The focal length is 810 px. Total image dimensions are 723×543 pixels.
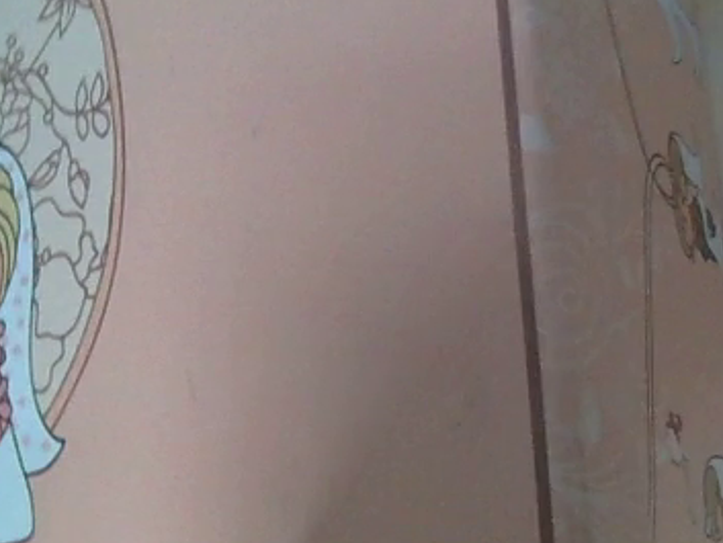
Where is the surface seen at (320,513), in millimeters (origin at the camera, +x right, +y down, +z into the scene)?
(-5, 29, 95)

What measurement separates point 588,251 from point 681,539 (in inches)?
1.61

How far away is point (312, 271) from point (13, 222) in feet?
0.23

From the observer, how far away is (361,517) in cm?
9.1

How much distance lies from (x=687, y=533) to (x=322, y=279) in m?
0.06

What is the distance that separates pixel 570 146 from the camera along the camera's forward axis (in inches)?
3.50

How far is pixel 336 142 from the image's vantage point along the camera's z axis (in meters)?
0.10

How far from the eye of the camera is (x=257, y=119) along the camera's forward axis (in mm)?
111

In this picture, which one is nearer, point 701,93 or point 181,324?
point 181,324

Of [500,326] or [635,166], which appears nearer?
[500,326]

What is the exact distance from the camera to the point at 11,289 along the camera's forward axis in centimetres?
14.3

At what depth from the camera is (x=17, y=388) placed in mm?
139

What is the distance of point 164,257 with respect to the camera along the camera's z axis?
0.12 meters

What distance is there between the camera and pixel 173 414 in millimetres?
114

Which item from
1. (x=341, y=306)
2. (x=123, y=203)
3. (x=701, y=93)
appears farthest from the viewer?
(x=701, y=93)

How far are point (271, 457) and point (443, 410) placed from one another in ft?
0.09

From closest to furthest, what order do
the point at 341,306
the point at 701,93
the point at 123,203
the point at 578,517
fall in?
the point at 578,517 < the point at 341,306 < the point at 123,203 < the point at 701,93

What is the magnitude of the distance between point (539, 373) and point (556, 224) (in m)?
0.02

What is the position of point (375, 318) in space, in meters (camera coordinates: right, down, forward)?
(0.002, 0.006, 0.094)

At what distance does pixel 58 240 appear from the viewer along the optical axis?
136 millimetres

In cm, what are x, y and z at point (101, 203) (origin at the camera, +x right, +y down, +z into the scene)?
(-3.9, -1.0, 13.0)

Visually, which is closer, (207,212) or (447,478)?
(447,478)

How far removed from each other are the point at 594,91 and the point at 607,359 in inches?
1.33
